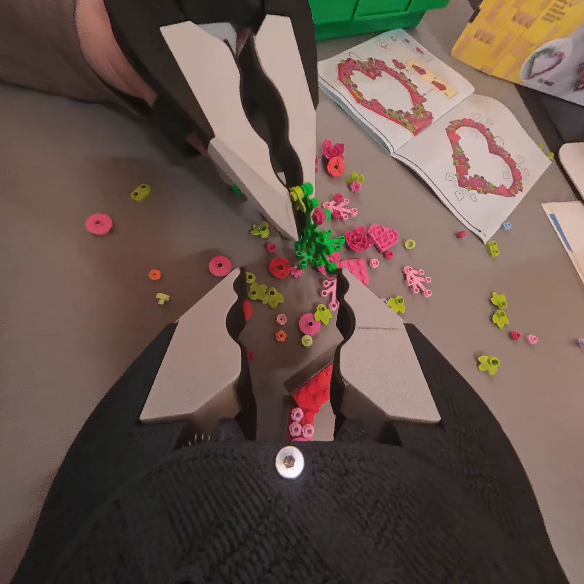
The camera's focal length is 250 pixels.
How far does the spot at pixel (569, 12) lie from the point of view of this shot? approx. 25.5 cm
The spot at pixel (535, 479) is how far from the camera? approx. 17.5 cm
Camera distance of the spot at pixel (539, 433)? approx. 18.6 cm
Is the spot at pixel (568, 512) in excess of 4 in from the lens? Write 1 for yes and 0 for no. 1
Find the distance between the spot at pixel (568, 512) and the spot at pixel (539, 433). approx. 5.1 cm
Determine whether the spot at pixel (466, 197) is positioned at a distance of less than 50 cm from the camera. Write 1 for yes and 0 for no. 1
